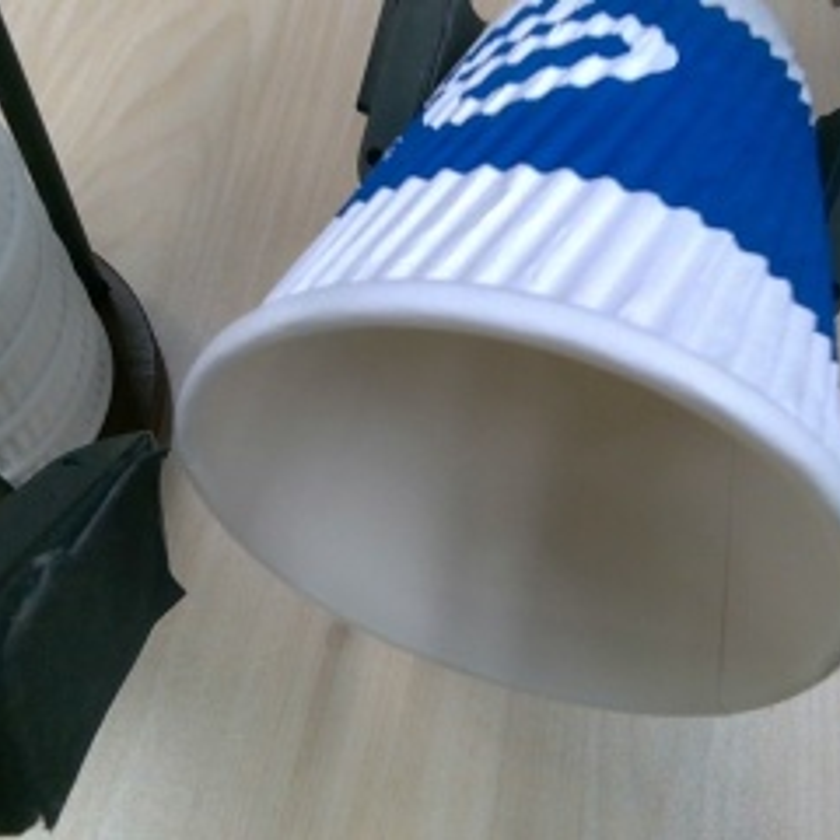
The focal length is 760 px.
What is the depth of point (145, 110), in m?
0.249
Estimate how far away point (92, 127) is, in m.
0.243
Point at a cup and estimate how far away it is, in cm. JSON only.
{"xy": [568, 323], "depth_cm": 5.7}
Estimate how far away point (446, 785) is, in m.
0.171
